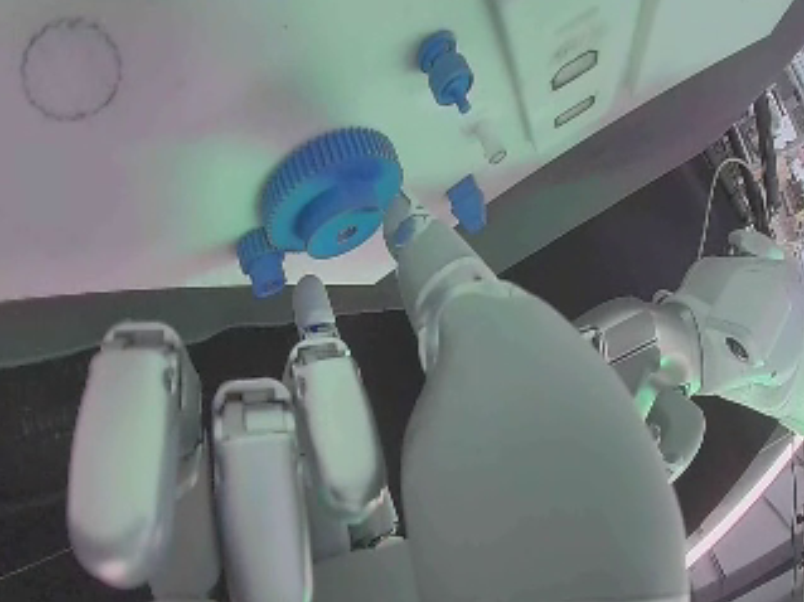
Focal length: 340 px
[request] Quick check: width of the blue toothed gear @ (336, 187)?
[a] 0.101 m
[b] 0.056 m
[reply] b
